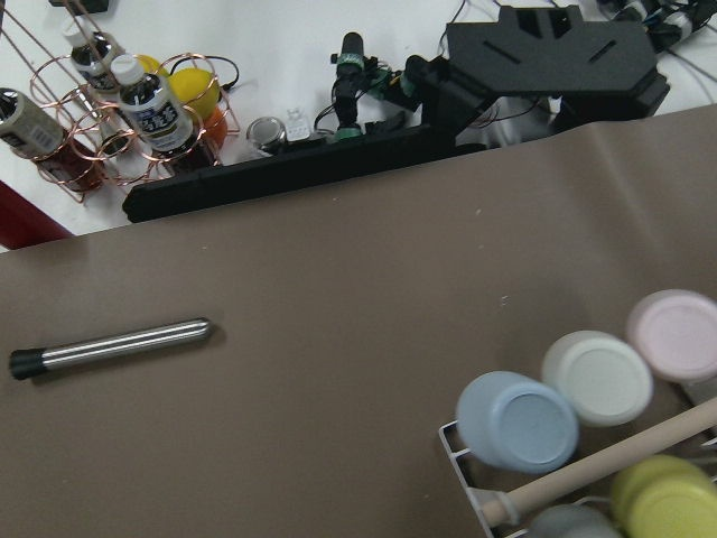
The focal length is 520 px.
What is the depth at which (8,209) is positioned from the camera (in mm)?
537

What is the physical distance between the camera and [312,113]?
718 mm

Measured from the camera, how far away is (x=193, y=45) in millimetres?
809

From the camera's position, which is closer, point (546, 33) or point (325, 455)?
point (325, 455)

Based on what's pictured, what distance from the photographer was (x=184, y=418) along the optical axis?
0.516m

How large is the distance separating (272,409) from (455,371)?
0.598ft

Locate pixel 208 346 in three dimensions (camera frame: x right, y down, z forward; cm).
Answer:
(-15.5, 7.7, 53.9)

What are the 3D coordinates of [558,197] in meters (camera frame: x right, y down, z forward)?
(0.216, -0.080, 0.564)

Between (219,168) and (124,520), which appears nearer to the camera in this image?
(124,520)

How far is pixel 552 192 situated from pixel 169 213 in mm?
436

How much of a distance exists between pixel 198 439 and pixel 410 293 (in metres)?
0.255

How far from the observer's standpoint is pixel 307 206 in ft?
1.933

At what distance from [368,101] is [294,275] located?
0.287 meters

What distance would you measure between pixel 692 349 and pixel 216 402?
41.2 cm

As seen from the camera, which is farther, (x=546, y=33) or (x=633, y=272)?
(x=546, y=33)

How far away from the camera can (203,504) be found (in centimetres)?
48.4

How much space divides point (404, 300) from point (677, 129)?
0.363 metres

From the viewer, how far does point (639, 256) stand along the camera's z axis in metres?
0.531

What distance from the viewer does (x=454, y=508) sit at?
46.2cm

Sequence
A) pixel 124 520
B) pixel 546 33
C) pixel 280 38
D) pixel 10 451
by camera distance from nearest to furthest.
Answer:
pixel 124 520 → pixel 10 451 → pixel 546 33 → pixel 280 38

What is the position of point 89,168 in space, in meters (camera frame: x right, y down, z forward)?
(-0.349, -0.134, 0.673)

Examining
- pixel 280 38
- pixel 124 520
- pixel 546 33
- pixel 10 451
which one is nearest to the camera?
pixel 124 520

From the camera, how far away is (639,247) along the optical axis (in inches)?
21.04
